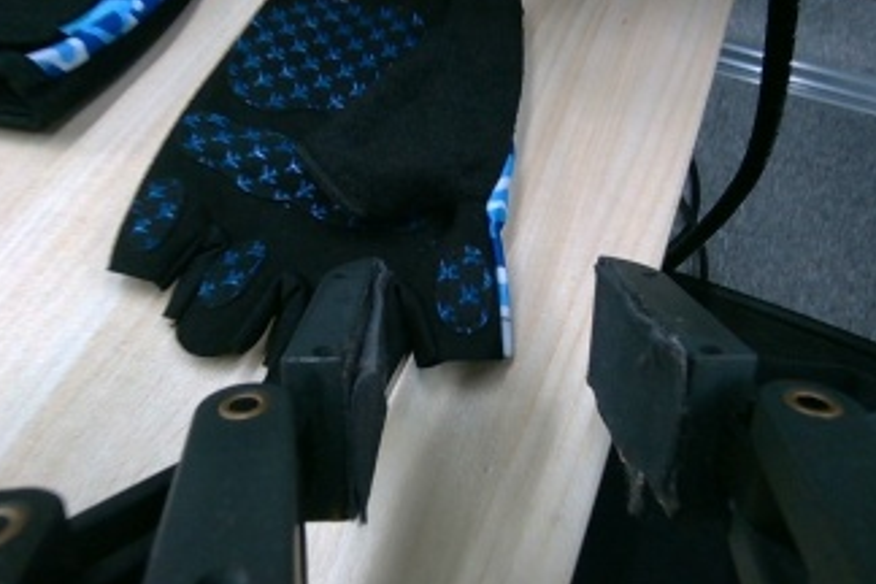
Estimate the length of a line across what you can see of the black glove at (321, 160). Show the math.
Real size ≈ 8.4 cm
Edges: (159, 154), (510, 168)
Size in the image = √((510 - 159)² + (168 - 154)²) = 351 px
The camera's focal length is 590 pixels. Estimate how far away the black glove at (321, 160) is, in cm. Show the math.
Distance = focal length × real size / size in the image = 590 × 8.4 / 351 = 14.1 cm
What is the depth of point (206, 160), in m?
0.14
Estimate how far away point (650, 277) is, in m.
0.09
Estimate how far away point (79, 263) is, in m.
0.14
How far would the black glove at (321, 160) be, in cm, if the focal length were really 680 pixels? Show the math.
Distance = focal length × real size / size in the image = 680 × 8.4 / 351 = 16.3 cm
